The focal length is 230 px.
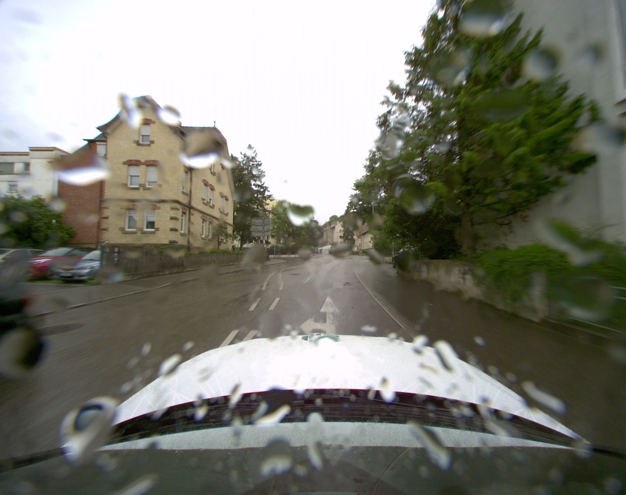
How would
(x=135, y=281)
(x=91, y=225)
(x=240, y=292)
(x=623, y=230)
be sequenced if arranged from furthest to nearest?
1. (x=91, y=225)
2. (x=135, y=281)
3. (x=240, y=292)
4. (x=623, y=230)

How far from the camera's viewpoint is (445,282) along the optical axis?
784 cm

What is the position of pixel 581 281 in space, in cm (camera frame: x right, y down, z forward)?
(486, 64, 430)

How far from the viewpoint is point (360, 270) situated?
1563cm

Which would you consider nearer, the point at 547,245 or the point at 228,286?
the point at 547,245

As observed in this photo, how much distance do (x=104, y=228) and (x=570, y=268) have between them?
22.4m

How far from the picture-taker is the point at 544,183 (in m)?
5.80

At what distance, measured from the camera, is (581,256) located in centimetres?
427

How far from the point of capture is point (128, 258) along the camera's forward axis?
10.7m

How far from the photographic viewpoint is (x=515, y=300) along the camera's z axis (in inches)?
194

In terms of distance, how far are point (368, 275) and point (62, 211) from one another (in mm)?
23025

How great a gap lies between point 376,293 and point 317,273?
22.8 ft

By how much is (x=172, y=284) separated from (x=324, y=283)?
685cm

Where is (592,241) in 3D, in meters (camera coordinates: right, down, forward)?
(5.53, -0.10, 4.70)

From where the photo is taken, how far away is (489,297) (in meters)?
5.65

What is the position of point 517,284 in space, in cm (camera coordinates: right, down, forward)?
(408, 77, 478)

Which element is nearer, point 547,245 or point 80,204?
point 547,245

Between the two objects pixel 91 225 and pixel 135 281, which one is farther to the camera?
pixel 91 225

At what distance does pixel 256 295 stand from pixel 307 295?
1687mm

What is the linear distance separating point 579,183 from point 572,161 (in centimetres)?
58

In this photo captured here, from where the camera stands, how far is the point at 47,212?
48.9 ft

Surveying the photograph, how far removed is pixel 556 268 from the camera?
14.0ft

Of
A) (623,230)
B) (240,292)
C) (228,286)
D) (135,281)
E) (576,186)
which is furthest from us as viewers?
(135,281)
